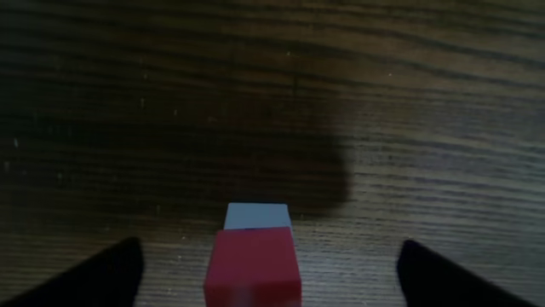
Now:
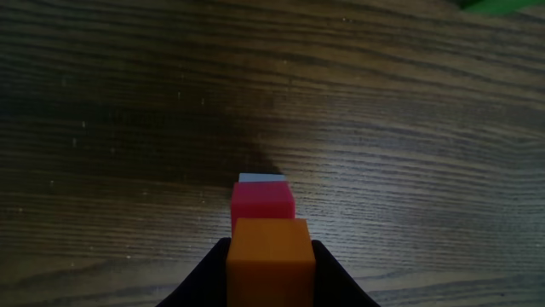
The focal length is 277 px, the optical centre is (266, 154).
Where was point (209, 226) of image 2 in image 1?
[193, 267]
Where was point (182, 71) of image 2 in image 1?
[145, 69]
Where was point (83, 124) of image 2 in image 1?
[17, 142]
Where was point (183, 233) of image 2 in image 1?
[160, 275]
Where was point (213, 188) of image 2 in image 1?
[195, 222]
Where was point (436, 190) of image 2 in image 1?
[486, 220]
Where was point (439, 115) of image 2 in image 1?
[500, 124]
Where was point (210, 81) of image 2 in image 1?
[184, 82]
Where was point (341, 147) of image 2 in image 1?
[363, 168]
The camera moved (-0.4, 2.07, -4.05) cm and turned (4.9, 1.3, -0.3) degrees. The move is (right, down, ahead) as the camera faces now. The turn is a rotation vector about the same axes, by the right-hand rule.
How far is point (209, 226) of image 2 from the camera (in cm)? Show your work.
Match in image 1: (193, 267)
Lens distortion: small
With the camera's turn undone = (193, 267) rotated by (-4.9, -1.3, 0.3) degrees = (182, 296)
Parallax in y = 296 − 226 = 70 px
Pixels from centre = 296 − 154 = 142 px
Depth = (focal length × move down − pixels from centre × move ahead) / parallax = (277 × 2.07 − 142 × (-4.05)) / 70 = (573.39 − (-575.1)) / 70 = 1148.49 / 70 = 16.4 cm
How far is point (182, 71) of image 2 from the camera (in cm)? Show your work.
Match in image 1: (145, 69)
Lens distortion: small
With the camera's turn undone = (145, 69) rotated by (-4.9, -1.3, 0.3) degrees = (141, 93)
Parallax in x = 141 − 182 = -41 px
Pixels from centre = 141 − 266 = -125 px
Depth = (focal length × move right − pixels from centre × move ahead) / parallax = (277 × (-0.4) − (-125) × (-4.05)) / (-41) = (-110.8 − 506.25) / (-41) = -617.05 / (-41) = 15.0 cm
